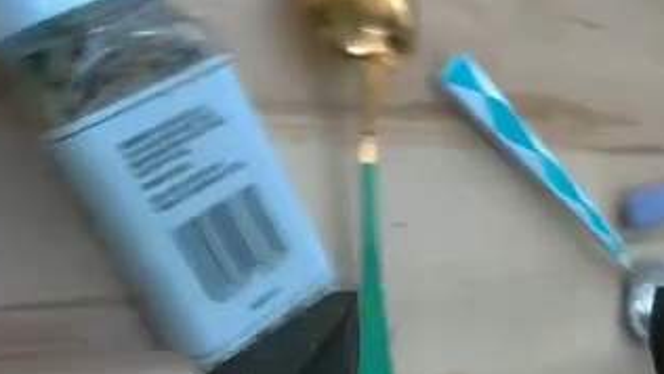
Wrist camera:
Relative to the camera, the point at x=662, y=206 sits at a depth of 31 cm.
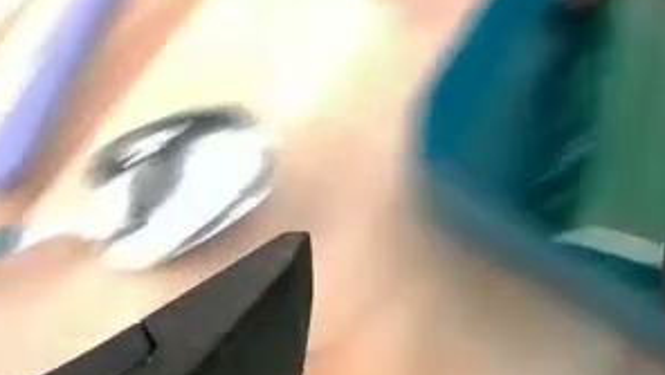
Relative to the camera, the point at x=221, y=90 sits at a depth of 24 cm.
